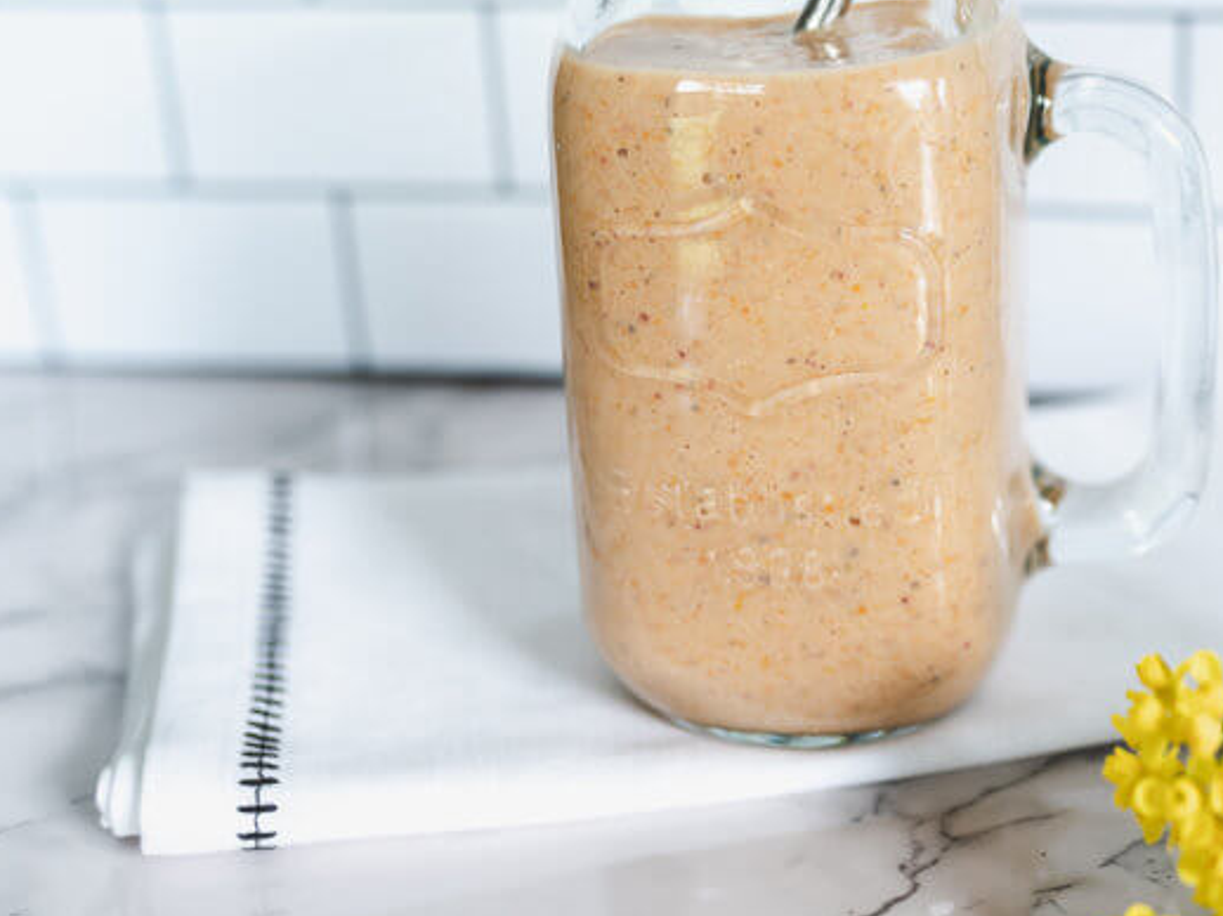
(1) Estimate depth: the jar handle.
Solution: 41.4 centimeters
